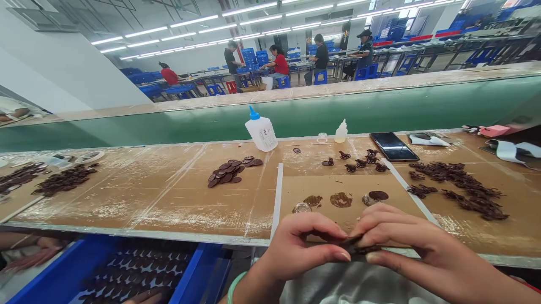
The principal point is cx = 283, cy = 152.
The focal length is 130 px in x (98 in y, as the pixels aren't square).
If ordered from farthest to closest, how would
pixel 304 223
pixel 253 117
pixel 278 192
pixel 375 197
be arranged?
pixel 253 117, pixel 278 192, pixel 375 197, pixel 304 223

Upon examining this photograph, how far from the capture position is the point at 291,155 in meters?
0.457

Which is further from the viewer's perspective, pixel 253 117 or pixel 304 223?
pixel 253 117

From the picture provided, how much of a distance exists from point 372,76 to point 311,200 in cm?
480.7

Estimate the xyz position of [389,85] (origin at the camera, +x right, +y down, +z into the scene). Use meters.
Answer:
(0.757, -0.633, 0.957)

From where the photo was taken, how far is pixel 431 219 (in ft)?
0.841

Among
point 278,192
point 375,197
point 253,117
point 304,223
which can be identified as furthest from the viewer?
point 253,117

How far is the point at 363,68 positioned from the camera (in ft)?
10.120

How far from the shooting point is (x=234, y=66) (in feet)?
10.285

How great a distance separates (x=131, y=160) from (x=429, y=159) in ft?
3.600

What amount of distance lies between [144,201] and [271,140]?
1.453 feet

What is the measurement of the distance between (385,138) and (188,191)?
667 millimetres

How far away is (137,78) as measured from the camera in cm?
726.1

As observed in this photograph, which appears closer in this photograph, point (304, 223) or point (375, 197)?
point (304, 223)

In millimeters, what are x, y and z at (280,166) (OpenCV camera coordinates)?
(-12, 61, 426)

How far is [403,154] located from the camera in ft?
1.277

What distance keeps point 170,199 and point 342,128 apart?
1.921ft

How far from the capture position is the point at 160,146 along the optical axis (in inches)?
25.48

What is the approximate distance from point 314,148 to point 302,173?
14.7 cm

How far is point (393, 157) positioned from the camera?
38.9 cm

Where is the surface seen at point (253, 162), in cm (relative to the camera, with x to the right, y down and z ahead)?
(-10.7, 4.7, 45.7)

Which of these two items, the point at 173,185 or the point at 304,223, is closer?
the point at 304,223

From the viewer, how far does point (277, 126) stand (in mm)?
688
